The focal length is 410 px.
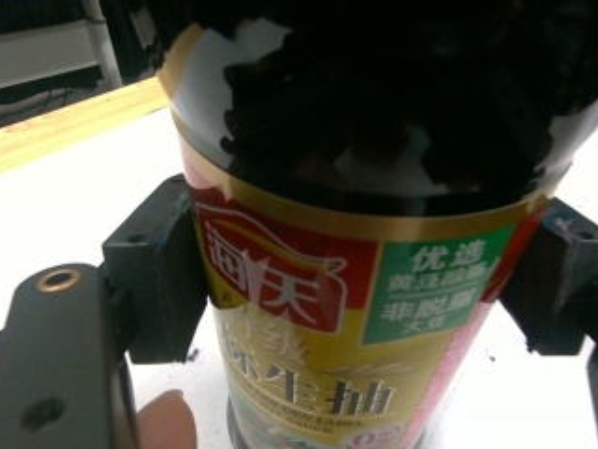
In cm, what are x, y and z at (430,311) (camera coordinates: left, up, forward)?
(-2.3, -1.5, 6.9)

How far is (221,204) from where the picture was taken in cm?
6.5

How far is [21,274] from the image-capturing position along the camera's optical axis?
0.22 m

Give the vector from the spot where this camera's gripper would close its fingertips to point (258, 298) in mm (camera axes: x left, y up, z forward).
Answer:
(18, -18, -34)

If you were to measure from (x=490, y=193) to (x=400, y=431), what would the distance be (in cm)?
6.7

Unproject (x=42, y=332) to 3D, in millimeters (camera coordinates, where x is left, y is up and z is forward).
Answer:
(38, -16, 63)

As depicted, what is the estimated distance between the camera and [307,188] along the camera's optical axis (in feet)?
0.18

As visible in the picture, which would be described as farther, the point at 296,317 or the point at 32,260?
the point at 32,260

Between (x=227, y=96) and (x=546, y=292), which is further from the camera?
(x=546, y=292)

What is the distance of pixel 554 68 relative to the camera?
4.4 centimetres

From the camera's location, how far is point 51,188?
301 millimetres

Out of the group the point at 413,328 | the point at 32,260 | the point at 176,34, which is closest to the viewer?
the point at 176,34

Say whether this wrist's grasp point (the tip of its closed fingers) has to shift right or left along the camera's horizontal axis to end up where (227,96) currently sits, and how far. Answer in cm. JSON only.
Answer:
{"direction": "left", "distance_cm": 2.0}

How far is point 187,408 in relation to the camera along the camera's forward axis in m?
0.19

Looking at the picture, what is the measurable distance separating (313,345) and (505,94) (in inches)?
2.06

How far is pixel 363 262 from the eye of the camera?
0.201 feet

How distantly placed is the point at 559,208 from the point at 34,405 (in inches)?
3.91

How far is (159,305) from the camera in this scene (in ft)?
0.26

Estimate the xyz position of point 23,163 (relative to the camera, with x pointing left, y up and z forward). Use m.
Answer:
(0.222, 0.049, 0.340)

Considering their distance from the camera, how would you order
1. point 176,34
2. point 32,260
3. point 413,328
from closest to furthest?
1. point 176,34
2. point 413,328
3. point 32,260

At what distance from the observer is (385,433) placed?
94 mm

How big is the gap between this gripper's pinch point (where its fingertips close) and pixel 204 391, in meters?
0.14

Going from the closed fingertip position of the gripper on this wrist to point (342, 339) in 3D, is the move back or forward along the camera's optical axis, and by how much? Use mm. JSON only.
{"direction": "back", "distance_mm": 35}

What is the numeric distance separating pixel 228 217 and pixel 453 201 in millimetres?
34

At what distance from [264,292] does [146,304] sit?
0.03 m

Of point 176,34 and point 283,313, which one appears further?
point 283,313
